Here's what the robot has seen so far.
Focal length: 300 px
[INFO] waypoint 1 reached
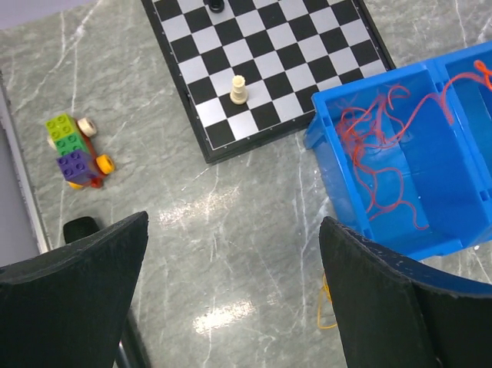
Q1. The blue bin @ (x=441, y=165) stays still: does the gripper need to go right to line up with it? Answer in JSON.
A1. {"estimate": true}

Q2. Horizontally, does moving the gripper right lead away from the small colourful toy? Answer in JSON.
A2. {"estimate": true}

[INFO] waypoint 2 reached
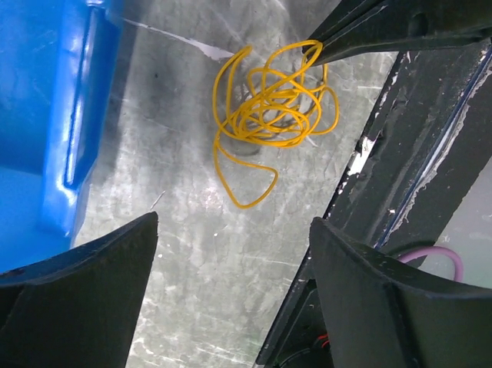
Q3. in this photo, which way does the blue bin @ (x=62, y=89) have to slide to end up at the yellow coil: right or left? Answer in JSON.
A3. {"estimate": "right"}

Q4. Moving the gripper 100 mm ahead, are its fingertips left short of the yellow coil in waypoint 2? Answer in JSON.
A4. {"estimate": false}

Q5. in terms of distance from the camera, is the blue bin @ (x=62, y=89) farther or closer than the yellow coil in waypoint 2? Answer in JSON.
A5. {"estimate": "closer"}

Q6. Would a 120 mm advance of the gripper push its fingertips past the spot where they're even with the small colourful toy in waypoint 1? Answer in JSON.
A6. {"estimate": false}

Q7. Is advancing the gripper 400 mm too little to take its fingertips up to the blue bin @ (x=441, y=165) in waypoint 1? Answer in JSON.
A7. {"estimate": false}

